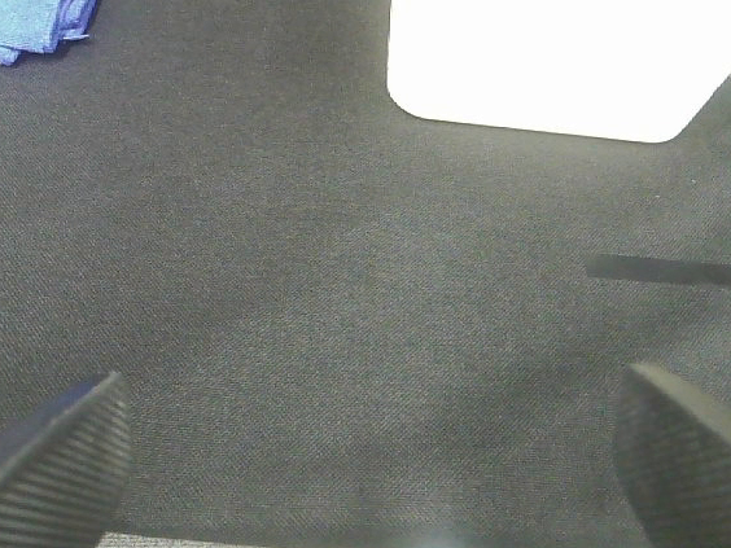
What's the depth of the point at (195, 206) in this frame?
412 mm.
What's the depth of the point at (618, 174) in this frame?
462 mm.
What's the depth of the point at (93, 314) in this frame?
367 mm.
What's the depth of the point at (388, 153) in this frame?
453 mm.
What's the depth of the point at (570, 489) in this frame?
342 mm.
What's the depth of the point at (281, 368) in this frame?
361 mm.
